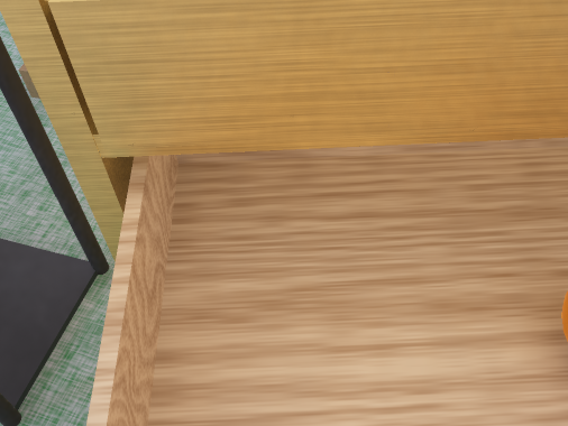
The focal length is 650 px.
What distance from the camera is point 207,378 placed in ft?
1.113

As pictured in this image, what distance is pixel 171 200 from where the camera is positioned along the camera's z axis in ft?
1.322

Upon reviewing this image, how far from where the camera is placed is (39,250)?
659mm

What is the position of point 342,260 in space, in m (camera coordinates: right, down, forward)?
(0.035, 0.028, 0.379)

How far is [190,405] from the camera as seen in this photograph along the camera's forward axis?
331 millimetres

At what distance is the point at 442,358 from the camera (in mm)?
339

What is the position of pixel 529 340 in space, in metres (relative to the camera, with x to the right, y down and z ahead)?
(0.131, 0.068, 0.342)

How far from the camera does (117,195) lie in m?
0.351

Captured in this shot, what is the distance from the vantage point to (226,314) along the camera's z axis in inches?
14.22

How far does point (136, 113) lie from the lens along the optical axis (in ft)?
0.938

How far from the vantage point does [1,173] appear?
73.7 centimetres
